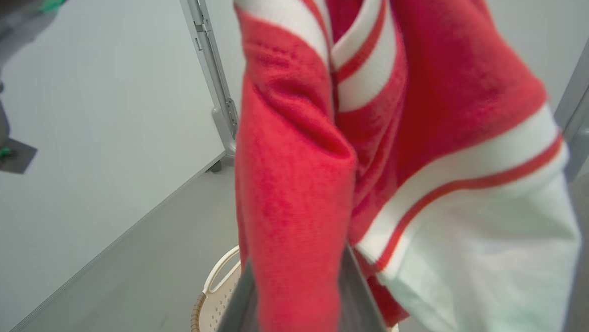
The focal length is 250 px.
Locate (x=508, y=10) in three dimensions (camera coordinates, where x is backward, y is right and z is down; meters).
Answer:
(-0.472, 0.435, -0.315)

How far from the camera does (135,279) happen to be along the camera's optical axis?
0.637 m

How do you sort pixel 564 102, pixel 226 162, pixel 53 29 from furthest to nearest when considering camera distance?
1. pixel 226 162
2. pixel 564 102
3. pixel 53 29

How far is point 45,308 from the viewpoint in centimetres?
55.3

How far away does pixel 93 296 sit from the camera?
612mm

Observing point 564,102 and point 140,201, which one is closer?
point 564,102

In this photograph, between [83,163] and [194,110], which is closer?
[83,163]

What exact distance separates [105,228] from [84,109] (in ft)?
0.958

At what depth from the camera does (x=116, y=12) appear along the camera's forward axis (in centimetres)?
52.3

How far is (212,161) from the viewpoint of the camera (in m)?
0.878

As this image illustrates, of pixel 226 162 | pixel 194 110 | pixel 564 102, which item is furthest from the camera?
pixel 226 162

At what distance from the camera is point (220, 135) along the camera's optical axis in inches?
34.77

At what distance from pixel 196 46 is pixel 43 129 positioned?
0.438 m

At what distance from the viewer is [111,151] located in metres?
0.579

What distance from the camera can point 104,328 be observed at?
543 millimetres

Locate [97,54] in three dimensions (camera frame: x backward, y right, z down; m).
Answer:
(-0.510, -0.428, -0.242)

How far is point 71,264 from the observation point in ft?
1.805

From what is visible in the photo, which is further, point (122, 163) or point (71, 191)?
point (122, 163)

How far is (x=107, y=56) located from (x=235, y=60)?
387 millimetres

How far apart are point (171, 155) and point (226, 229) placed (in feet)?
0.902

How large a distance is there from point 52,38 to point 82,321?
2.077ft

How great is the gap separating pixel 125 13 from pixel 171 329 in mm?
717

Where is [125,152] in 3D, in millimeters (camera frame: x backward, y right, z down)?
(-608, -427, -33)
